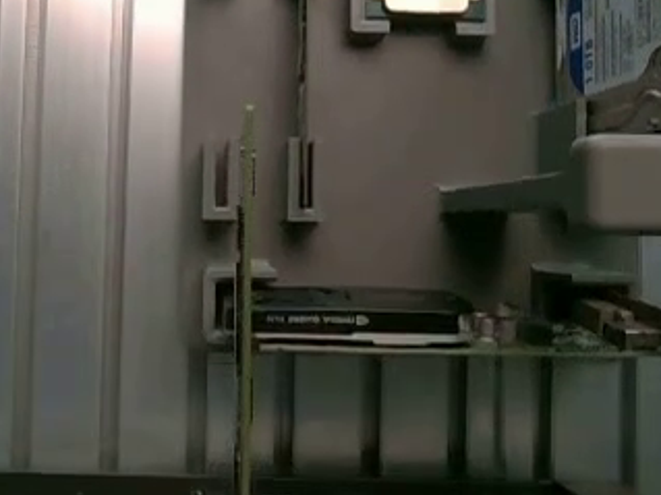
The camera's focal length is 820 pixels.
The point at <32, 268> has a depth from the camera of 35.5 cm.
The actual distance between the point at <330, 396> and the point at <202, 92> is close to 15.1 cm.
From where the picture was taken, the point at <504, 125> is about 38.6 cm away.
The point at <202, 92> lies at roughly 36.4 cm from the camera.
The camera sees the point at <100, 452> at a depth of 35.9 cm.
